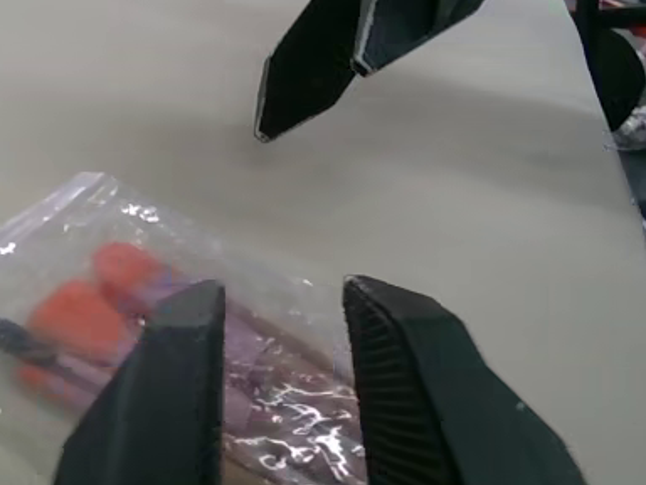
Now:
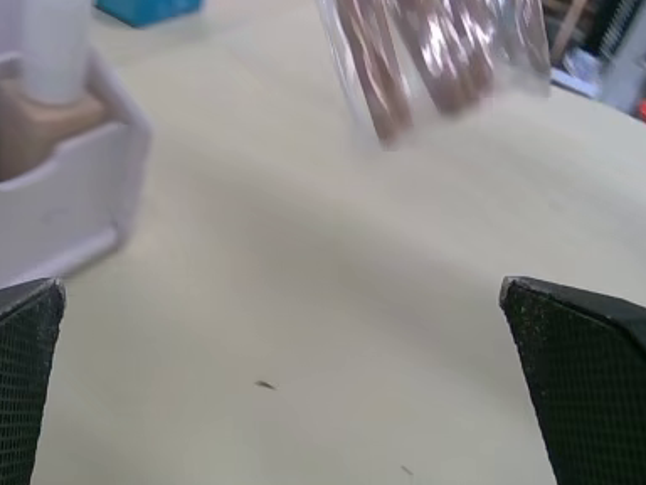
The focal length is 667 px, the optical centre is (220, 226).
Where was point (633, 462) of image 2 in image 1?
on the gripper
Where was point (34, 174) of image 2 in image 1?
out of view
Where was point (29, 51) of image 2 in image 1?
out of view
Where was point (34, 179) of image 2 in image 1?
out of view
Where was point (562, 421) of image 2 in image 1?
on the gripper
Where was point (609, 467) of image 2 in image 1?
on the gripper
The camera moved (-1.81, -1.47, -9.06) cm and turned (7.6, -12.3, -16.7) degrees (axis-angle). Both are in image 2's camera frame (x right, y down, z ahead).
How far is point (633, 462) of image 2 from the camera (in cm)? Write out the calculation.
Same point in image 1: it moves with the camera, so can't triangulate
Depth by eye ≈ 7.0 cm
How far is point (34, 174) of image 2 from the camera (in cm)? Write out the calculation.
Same point in image 1: out of view, so can't triangulate
Depth by eye ≈ 24.3 cm
